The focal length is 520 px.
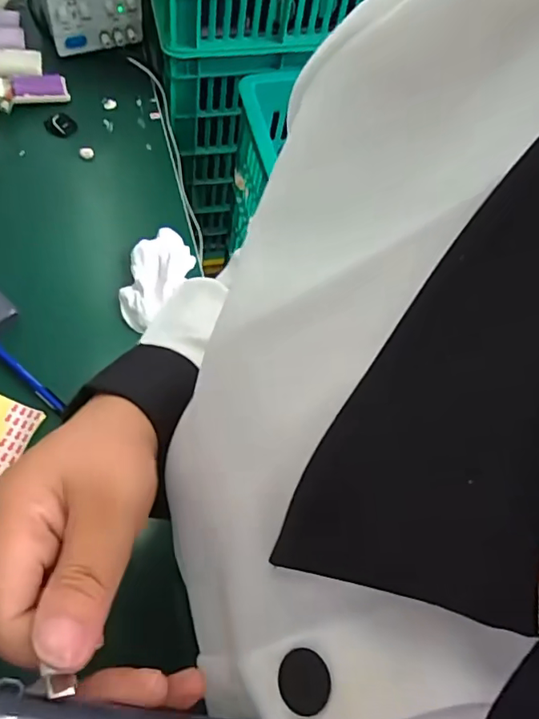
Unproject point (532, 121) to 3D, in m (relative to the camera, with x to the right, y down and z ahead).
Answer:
(0.069, -0.064, 0.165)

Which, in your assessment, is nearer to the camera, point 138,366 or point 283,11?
point 138,366

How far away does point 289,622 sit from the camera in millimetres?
169

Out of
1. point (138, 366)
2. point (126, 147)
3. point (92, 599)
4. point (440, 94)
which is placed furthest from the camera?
point (126, 147)

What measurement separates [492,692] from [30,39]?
35.30 inches

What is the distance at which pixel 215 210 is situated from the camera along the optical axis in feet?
3.09

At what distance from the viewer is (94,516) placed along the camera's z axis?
0.16 metres

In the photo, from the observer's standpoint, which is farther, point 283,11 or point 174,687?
point 283,11

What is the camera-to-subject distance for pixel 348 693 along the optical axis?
0.15m

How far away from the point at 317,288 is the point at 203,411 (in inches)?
2.37

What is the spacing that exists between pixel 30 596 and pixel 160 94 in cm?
75.8

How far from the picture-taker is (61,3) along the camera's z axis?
2.265 ft

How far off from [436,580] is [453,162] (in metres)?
0.12

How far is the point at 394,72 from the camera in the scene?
178 millimetres

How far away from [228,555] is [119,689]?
0.188 feet

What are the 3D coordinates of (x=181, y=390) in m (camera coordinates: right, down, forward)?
(-0.044, 0.016, 0.242)

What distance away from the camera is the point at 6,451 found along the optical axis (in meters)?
0.45

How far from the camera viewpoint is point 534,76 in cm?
16.5

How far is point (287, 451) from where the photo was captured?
0.17 metres

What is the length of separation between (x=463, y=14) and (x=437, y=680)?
186mm

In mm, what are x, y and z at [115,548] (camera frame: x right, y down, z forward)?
(-52, 64, 162)

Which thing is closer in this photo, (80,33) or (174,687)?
(174,687)

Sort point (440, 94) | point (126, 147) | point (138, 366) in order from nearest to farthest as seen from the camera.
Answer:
point (440, 94) → point (138, 366) → point (126, 147)
